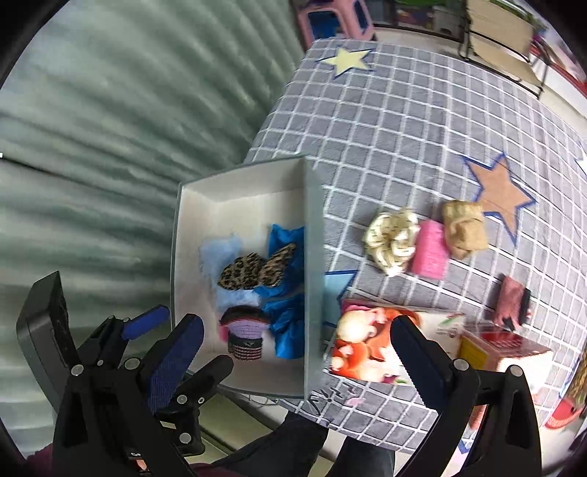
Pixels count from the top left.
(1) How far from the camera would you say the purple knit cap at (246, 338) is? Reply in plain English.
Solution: It's roughly 27.3 cm from the lens.
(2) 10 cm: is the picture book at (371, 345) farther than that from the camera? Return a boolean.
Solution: True
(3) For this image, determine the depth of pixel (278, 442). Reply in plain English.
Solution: Estimated at 32.6 cm.
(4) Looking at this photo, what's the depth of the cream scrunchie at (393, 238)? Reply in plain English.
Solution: The camera is 25.8 cm from the cream scrunchie at (393, 238).
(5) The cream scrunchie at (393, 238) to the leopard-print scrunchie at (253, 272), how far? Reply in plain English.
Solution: Estimated: 17.6 cm.
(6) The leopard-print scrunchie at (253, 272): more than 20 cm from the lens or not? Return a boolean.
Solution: True
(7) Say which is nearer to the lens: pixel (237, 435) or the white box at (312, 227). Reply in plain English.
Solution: I'd say the white box at (312, 227).
